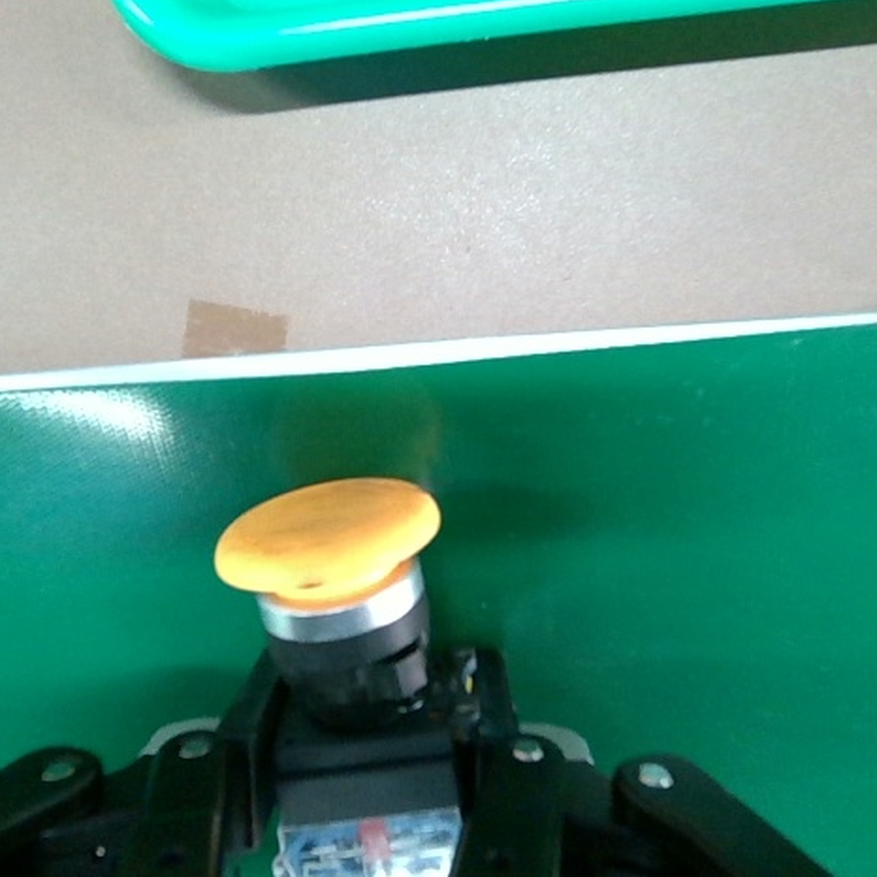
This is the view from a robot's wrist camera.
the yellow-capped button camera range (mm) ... 124
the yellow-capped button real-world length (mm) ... 40
